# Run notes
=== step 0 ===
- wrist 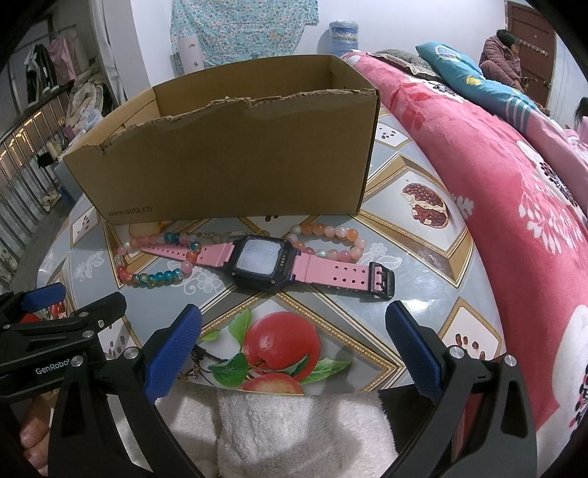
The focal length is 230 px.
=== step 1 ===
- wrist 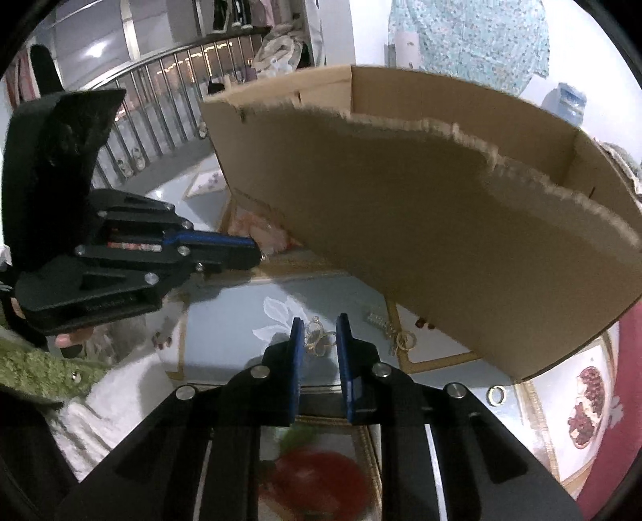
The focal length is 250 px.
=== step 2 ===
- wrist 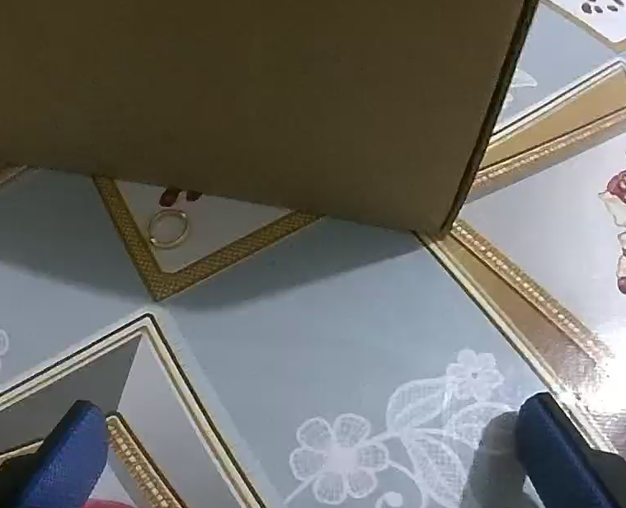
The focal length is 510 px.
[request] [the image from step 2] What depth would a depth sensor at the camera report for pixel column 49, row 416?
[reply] about 11.4 cm
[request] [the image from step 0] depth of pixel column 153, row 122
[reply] about 12.0 cm
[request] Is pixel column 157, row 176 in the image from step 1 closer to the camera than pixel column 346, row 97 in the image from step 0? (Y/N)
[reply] N
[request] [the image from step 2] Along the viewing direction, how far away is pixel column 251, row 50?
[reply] about 9.6 cm
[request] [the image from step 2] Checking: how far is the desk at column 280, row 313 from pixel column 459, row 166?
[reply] about 5.8 cm
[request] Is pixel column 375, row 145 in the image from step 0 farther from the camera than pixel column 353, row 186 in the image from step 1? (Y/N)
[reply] Y
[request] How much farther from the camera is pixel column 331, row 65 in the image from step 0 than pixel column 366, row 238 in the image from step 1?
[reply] 10.9 cm
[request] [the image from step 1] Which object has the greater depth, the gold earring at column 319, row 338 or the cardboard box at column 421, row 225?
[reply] the gold earring
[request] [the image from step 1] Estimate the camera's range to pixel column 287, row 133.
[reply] about 11.3 cm
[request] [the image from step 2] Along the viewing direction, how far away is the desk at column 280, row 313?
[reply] about 12.9 cm
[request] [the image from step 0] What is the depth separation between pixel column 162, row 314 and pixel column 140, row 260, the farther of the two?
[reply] about 3.3 cm
